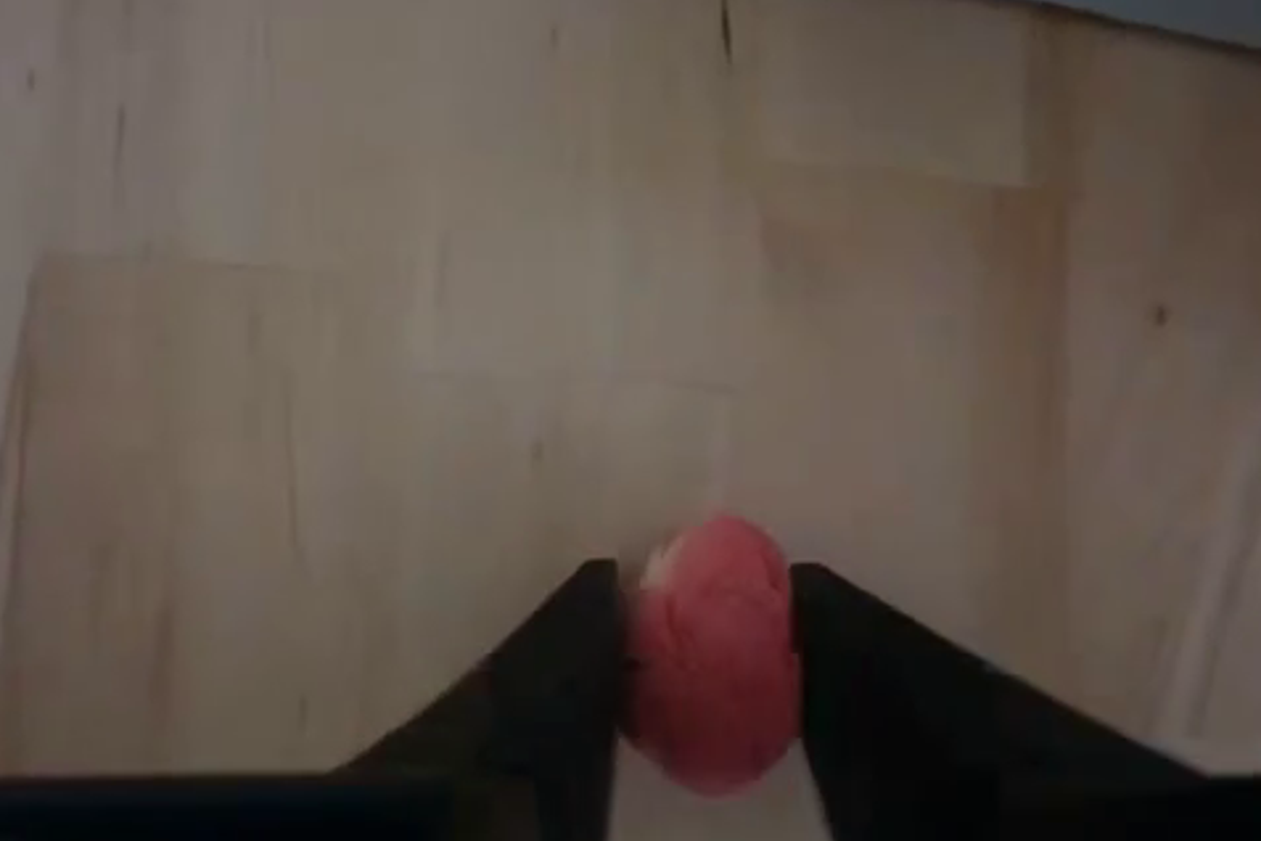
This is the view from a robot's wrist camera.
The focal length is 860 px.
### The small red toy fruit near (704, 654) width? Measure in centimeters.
1.8 centimeters

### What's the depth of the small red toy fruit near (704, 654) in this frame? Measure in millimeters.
92 millimeters

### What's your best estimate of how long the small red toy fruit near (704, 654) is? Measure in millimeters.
31 millimeters

